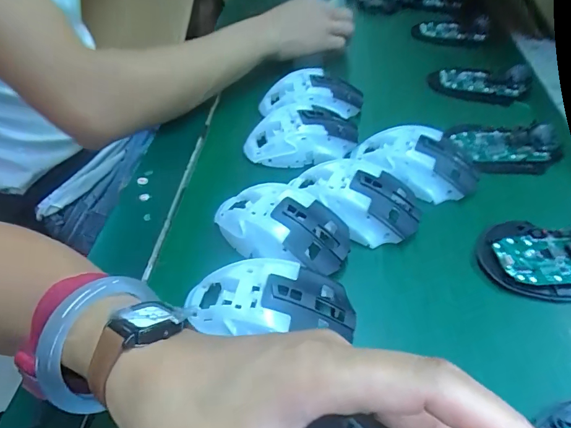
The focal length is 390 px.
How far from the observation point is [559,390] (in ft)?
0.818

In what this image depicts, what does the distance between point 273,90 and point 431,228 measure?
236 mm

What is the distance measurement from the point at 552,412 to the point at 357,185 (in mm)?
197

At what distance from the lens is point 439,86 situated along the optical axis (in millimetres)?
493

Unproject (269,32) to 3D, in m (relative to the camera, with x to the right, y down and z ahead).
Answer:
(-0.020, -0.222, 0.482)

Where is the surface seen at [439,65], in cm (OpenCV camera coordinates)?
(21.0, -20.3, 54.2)

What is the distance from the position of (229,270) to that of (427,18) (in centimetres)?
55.8

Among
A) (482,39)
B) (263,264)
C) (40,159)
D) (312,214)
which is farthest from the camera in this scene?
(482,39)

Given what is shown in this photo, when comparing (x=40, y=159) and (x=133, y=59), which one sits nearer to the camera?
(x=133, y=59)

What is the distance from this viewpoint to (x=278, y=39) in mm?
508

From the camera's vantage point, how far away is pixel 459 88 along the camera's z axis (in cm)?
48.4

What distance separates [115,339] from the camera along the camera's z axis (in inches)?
6.33

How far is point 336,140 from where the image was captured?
394 millimetres

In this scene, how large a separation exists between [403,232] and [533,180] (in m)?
0.163

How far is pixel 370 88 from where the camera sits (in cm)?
49.4

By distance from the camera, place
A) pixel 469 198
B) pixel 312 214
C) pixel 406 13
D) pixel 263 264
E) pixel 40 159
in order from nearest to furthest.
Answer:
pixel 263 264 < pixel 312 214 < pixel 469 198 < pixel 40 159 < pixel 406 13

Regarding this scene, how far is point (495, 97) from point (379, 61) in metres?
0.148

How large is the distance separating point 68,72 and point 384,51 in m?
0.389

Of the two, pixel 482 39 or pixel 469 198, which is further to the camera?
pixel 482 39

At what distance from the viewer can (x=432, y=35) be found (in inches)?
23.17

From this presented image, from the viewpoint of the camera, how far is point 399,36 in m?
0.563

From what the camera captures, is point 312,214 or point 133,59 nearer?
point 312,214

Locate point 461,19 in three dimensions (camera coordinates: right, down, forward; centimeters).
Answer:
(26.2, -29.0, 59.5)
